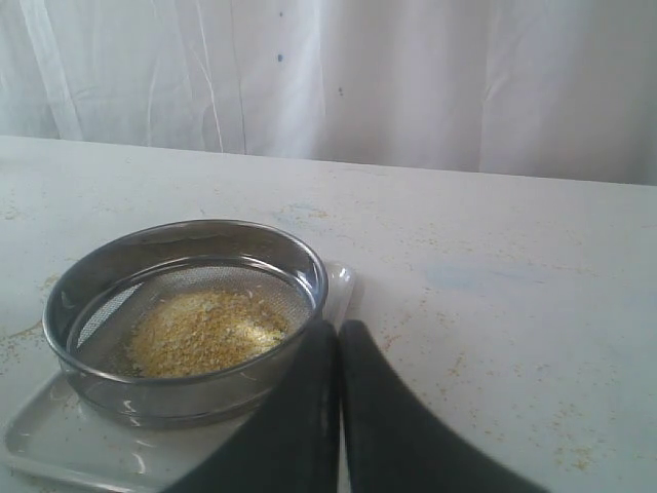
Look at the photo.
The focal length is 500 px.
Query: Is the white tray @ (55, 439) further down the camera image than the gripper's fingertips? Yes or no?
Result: Yes.
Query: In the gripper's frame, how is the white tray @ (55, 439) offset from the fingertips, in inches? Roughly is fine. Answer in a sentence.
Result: Go 7 inches to the left, 7 inches down and 6 inches forward.
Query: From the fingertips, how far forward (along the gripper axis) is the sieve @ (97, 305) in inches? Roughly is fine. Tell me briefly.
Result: 11 inches more.
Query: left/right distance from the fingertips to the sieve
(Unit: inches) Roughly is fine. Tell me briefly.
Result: I'd say 8 inches to the left.
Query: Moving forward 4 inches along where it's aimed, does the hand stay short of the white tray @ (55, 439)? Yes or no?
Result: Yes.
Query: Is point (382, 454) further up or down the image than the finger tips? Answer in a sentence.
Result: In the image, point (382, 454) appears further down.
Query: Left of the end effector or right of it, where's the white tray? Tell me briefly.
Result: Confirmed: left.
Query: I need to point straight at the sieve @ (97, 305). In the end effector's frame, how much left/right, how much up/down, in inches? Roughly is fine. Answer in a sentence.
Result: It's 8 inches to the left and 5 inches down in the gripper's frame.
